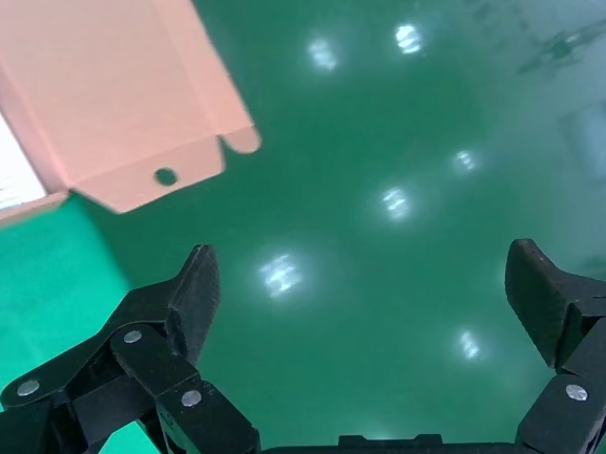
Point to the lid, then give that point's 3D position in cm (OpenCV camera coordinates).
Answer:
[95, 80], at (-21.3, -15.2, 48.6)

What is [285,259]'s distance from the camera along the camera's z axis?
25.70 inches

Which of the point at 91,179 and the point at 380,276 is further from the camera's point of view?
the point at 380,276

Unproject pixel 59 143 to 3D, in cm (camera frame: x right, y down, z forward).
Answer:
(-23.2, -8.0, 45.3)

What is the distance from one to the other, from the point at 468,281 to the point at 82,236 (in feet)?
2.394

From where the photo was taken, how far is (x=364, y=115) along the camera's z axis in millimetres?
834

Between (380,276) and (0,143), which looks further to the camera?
(380,276)

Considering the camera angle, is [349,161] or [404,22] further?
[404,22]

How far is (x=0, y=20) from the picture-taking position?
1.481 feet

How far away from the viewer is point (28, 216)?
1.513 feet

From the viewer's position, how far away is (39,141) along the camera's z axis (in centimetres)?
45.4

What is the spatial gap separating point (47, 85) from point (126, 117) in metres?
0.075

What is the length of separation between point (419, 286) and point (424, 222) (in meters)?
0.135

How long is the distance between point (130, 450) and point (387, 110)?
706mm

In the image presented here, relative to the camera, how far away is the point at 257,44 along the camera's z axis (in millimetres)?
720

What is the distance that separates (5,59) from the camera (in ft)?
1.463

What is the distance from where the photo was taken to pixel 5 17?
455 mm

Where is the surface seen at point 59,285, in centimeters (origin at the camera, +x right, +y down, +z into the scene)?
(-24.3, 5.9, 47.3)
